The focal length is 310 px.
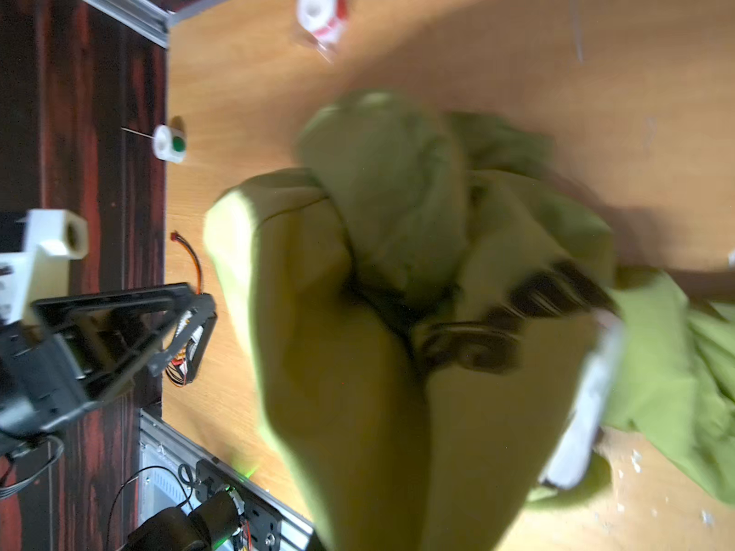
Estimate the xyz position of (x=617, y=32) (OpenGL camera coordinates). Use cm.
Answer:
(20.0, 18.4, -25.4)

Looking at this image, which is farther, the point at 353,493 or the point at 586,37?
the point at 586,37

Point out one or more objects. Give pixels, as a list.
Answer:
- jacket (337,334)

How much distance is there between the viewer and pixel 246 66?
45.3 cm

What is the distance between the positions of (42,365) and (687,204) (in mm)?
439

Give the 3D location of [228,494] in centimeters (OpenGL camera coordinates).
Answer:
(-22.2, -32.4, -48.3)

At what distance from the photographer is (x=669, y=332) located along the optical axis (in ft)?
0.71

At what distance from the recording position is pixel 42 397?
6.58 inches

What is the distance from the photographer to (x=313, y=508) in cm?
8.4

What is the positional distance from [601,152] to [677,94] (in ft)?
0.18

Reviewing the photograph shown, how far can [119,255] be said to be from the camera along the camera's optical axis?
0.58m

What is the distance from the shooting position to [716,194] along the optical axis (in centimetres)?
23.3

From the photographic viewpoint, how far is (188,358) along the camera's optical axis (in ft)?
1.73

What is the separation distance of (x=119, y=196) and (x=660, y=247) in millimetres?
782

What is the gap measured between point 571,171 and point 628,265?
0.283ft

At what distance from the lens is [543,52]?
0.911ft

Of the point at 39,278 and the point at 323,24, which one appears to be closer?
the point at 39,278

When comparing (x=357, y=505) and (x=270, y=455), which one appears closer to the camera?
(x=357, y=505)
